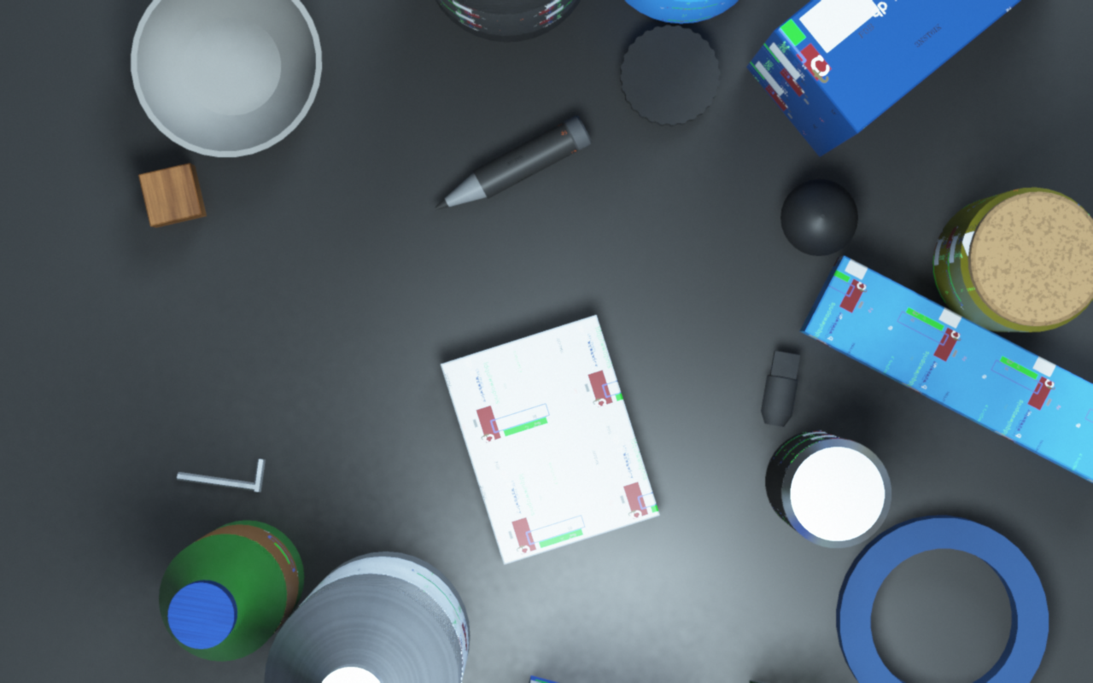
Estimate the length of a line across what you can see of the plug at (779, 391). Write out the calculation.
Actual size: about 3.8 cm
Opposite edges: (774, 424), (786, 352)
Size in the image = sqrt((786 - 774)^2 + (424 - 352)^2) = 73 px
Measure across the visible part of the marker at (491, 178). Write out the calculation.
Actual size: about 8.8 cm
Opposite edges: (435, 208), (585, 128)
Size in the image = sqrt((585 - 435)^2 + (208 - 128)^2) = 170 px
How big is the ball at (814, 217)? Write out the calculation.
Actual size: about 3.9 cm
Opposite edges: (780, 217), (857, 217)
Size in the image = 857 - 780 = 77 px
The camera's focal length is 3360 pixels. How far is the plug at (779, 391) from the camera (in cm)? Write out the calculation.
Distance = focal length * actual size / size in the image = 3360 * 3.8 / 73 = 174.9 cm
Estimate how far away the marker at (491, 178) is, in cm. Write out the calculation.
Distance = focal length * actual size / size in the image = 3360 * 8.8 / 170 = 173.9 cm
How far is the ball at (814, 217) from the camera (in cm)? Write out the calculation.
Distance = focal length * actual size / size in the image = 3360 * 3.9 / 77 = 170.2 cm
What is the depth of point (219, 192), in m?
1.750
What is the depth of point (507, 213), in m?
1.750
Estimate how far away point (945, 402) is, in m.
1.712
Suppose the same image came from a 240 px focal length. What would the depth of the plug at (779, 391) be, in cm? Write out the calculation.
Distance = focal length * actual size / size in the image = 240 * 3.8 / 73 = 12.5 cm
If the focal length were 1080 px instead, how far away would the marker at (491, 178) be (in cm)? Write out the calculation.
Distance = focal length * actual size / size in the image = 1080 * 8.8 / 170 = 55.9 cm
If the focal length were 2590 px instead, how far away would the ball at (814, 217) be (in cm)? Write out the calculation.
Distance = focal length * actual size / size in the image = 2590 * 3.9 / 77 = 131.2 cm
